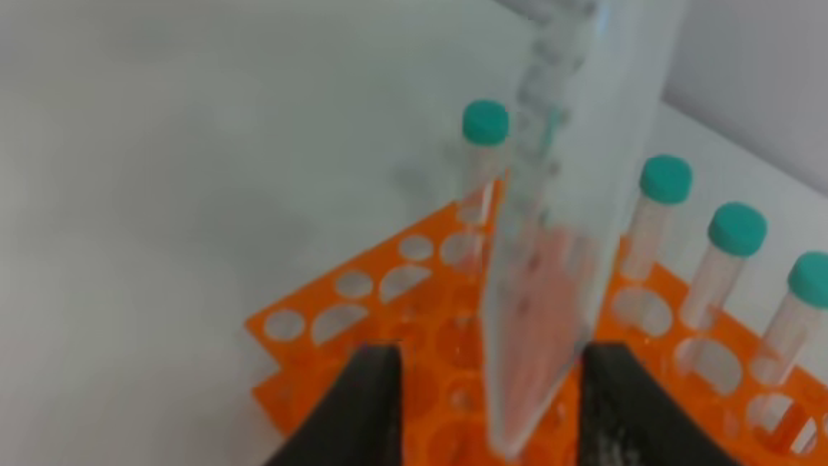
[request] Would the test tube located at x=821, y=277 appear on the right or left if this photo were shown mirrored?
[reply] left
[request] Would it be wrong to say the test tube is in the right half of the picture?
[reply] no
